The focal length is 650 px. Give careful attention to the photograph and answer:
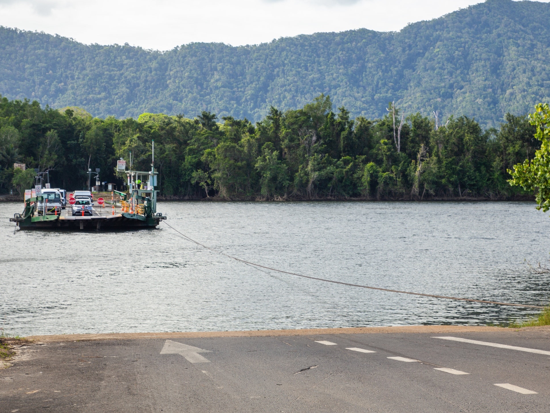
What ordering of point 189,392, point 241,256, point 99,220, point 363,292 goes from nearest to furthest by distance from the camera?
point 189,392 → point 363,292 → point 241,256 → point 99,220

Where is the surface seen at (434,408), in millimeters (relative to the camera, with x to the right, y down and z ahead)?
(1530, 1939, 6208)

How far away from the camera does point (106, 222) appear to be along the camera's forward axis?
62.9 metres

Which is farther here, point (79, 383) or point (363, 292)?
point (363, 292)

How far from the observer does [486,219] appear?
77.0 metres

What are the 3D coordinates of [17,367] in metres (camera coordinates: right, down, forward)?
(-3.30, 2.06, 8.51)

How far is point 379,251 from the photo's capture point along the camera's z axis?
43.9 meters

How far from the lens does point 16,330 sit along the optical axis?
18619mm

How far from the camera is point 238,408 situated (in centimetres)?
644

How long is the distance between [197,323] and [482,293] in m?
12.3

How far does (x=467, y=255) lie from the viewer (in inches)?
1625

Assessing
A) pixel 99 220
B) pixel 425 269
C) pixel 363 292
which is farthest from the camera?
pixel 99 220

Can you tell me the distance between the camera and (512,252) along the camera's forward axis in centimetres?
4281

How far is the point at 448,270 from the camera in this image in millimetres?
34221

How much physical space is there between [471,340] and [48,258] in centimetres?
3472

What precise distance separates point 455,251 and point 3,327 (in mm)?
31744

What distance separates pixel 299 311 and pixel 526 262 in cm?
2049

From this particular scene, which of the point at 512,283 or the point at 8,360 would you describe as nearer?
the point at 8,360

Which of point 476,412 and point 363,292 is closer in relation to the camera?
point 476,412

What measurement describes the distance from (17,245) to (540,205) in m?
40.2

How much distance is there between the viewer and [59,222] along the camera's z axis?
2428 inches

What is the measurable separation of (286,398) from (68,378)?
2769mm

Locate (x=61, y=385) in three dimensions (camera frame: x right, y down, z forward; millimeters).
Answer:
(-2388, 2006, 7409)
